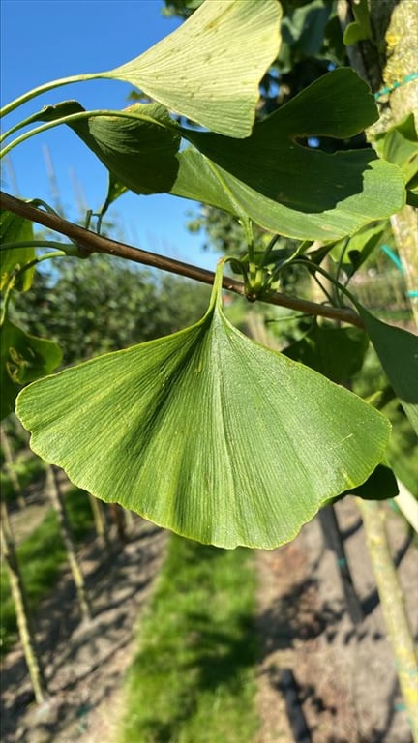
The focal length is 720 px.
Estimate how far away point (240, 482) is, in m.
0.151
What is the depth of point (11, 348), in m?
0.176
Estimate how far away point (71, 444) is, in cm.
15.1
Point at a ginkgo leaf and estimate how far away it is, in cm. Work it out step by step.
Pixel: (205, 432)
Edges: (16, 409), (382, 456)
Apparent span = √((382 - 16)² + (456 - 409)²) = 369 px
Physical span ≈ 7.8 cm
Depth = focal length · physical span / apparent span = 720 · 7.8 / 369 = 15.2 cm
